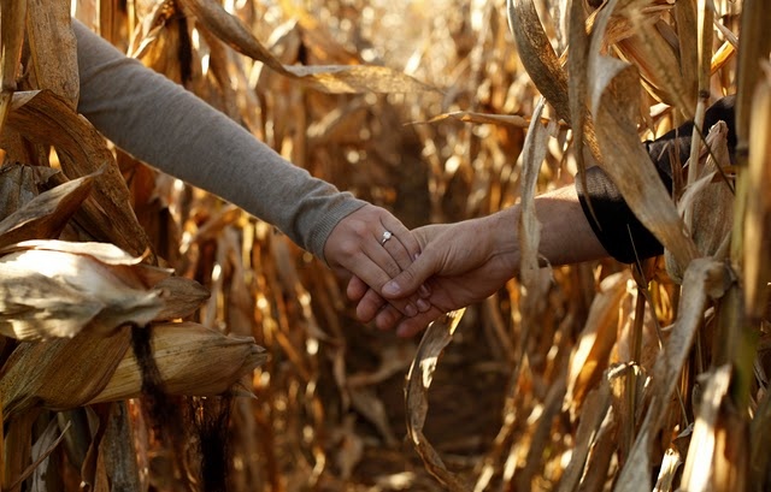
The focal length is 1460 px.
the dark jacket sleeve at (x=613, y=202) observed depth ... 4.4 ft.
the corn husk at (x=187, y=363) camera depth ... 4.1 ft.
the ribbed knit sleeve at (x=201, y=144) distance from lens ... 4.9 ft.
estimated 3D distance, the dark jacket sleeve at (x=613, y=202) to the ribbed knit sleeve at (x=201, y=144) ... 1.4 ft.
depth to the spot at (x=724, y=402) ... 3.6 ft.
